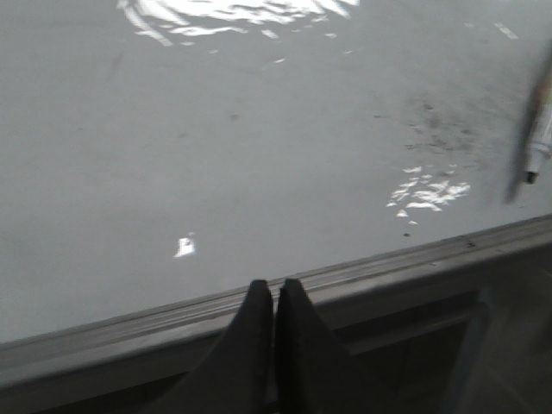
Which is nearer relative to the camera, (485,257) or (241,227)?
(241,227)

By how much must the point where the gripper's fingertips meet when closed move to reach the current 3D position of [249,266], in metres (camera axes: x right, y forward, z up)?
(-0.014, 0.104, -0.007)

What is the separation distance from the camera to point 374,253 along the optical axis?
0.24m

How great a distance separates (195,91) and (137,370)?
138 mm

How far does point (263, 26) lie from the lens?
0.24 m

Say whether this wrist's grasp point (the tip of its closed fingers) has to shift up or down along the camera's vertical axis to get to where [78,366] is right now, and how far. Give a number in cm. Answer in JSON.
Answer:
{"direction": "down", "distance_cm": 4.3}

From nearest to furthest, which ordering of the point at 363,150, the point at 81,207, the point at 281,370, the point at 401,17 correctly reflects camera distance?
the point at 281,370, the point at 81,207, the point at 363,150, the point at 401,17

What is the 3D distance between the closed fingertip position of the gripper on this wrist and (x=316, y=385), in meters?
0.05

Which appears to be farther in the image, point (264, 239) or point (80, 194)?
point (264, 239)

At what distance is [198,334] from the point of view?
204 mm

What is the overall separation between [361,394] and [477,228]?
0.747 feet

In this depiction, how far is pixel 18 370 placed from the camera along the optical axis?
0.18 m

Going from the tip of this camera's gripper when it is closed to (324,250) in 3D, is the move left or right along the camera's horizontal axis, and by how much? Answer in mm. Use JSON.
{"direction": "right", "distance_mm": 27}

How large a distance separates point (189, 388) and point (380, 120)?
0.711 ft

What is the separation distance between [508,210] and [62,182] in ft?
0.85

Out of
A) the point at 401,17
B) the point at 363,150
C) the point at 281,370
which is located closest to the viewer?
the point at 281,370

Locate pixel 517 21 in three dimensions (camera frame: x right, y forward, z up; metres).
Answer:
(0.167, 0.298, 0.117)

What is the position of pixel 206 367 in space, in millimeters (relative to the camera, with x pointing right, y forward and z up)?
(-12, 72, -30)

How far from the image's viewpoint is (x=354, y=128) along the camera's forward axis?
0.819ft

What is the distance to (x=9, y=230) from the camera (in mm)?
191

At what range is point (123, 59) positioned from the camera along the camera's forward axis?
8.46 inches

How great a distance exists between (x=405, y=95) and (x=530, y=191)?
106 millimetres

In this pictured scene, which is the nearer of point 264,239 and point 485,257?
point 264,239

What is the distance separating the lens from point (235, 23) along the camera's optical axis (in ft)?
0.77

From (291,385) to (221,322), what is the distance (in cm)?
13.1

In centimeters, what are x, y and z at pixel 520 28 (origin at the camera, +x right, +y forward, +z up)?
(17.0, 29.8, 11.2)

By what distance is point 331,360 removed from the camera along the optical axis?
7.6 centimetres
